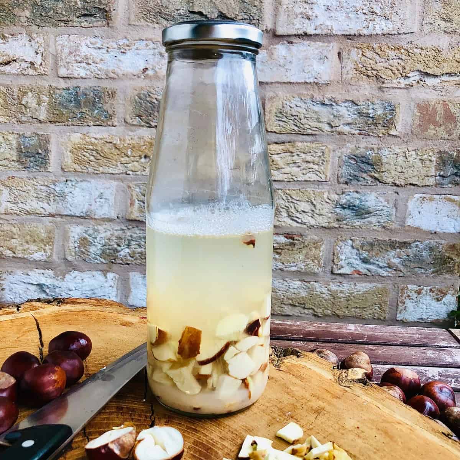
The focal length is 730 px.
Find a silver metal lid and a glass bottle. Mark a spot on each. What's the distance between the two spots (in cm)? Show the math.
Silver metal lid: at (212, 32), depth ≈ 41.7 cm
Glass bottle: at (209, 225), depth ≈ 44.6 cm
Difference in the image plane ≈ 10.9 cm
Depth difference = 44.6 − 41.7 = 2.9 cm
Straight-line distance = √(difference in the image plane² + depth difference²) = √(10.9² + 2.9²) = 11.3 cm
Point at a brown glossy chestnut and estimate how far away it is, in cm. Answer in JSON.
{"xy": [43, 383], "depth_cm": 46.5}
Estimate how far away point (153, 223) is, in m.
0.465
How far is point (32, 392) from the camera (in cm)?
46.6
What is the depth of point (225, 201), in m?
0.449
